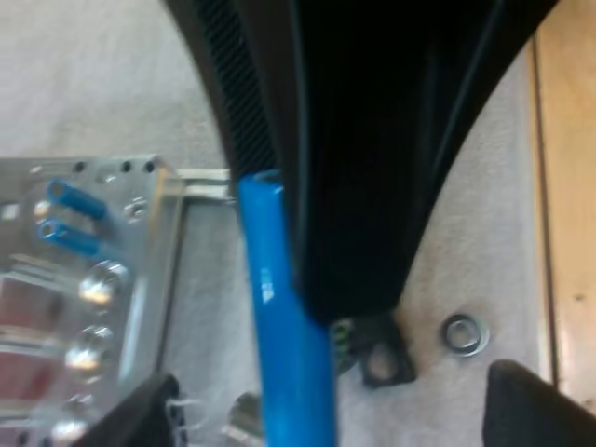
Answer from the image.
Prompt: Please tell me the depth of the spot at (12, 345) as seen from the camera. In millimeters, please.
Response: ~420 millimeters.

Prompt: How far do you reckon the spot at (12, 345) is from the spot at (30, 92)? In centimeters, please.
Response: ~30.4 centimeters.

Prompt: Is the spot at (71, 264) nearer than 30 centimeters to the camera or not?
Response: No.

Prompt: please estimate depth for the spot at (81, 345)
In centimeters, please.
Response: ~43.4 centimeters.

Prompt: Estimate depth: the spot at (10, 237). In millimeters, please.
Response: ~482 millimeters.

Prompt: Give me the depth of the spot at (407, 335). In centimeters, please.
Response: ~41.8 centimeters.

